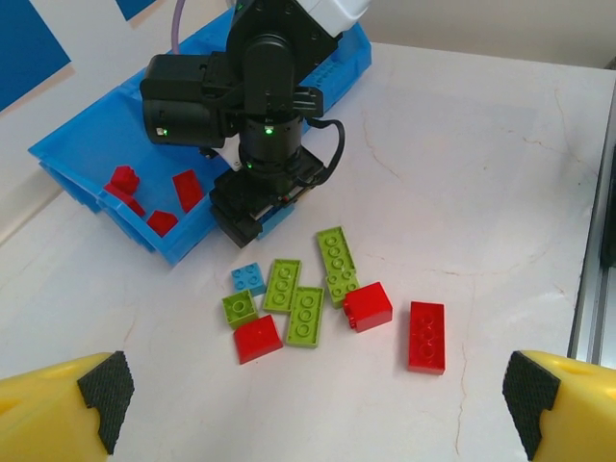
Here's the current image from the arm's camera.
After a 180-degree roll of the camera about its lens axis, is the red rectangular plastic brick seen at [426, 334] pictured to the right or left of the long lime brick seen at [285, 269]?
Left.
If you subtract the horizontal image position of the red rectangular plastic brick seen at [426, 334] from that of the lime square brick seen at [241, 310], measured from the left edge, is the result positive?
No.
